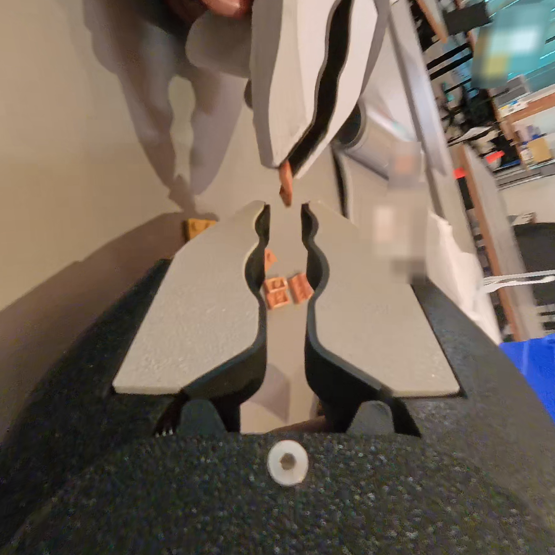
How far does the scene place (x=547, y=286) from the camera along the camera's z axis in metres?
2.268

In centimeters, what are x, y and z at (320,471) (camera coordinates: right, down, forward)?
(0.6, 2.7, 5.3)

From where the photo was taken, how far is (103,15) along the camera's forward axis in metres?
0.144

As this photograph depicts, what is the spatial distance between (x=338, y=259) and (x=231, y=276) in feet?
0.099

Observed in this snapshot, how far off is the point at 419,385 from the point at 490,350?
0.020m

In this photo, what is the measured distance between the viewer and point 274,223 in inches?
8.23

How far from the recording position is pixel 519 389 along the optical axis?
0.218 ft

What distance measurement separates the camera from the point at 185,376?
0.226ft

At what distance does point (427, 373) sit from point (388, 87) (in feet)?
1.631

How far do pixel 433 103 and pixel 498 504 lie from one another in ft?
2.500

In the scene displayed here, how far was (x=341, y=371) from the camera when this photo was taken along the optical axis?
0.070 metres

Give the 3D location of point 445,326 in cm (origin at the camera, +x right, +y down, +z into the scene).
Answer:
(3.8, 1.0, 7.8)

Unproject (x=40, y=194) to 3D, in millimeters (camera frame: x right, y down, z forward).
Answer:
(-83, -31, 119)

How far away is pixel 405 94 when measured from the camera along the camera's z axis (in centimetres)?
50.1

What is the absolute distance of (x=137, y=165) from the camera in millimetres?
147

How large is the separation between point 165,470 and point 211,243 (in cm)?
6.1

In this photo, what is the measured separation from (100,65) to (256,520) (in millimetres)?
173

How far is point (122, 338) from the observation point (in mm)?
76
